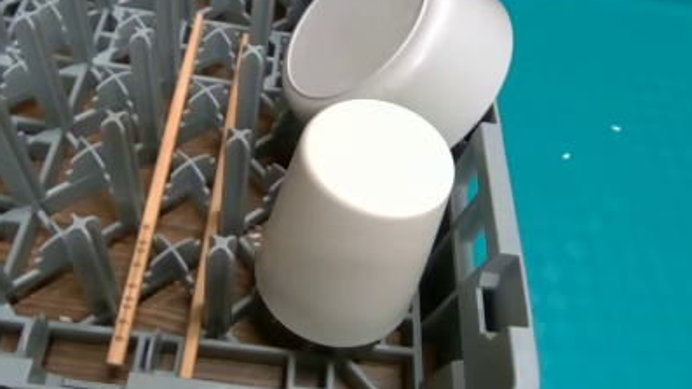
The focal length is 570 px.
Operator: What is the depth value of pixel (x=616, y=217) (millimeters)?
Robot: Around 370 millimeters
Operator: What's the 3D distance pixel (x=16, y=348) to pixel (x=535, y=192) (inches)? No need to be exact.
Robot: Around 12 inches
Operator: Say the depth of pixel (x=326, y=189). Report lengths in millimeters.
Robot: Around 190 millimeters
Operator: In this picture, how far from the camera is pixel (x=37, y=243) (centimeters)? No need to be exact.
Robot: Around 28 centimeters
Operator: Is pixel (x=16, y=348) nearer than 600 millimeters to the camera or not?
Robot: Yes
